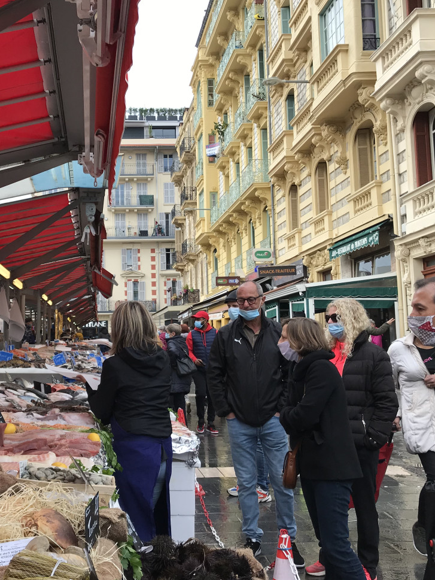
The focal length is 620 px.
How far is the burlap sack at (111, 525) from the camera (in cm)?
237.5
